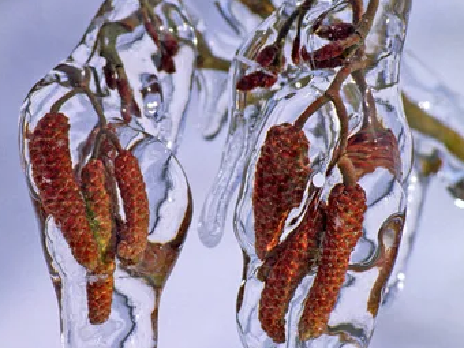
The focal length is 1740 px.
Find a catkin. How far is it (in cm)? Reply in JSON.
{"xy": [62, 186], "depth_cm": 30.9}
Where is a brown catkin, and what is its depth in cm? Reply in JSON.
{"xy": [103, 239], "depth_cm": 30.9}
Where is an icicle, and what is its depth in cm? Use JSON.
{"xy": [329, 198], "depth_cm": 29.7}
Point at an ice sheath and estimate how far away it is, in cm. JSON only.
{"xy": [143, 234], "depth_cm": 30.9}
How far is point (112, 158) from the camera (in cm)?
31.0
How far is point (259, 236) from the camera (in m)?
0.30
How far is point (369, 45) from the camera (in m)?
0.31
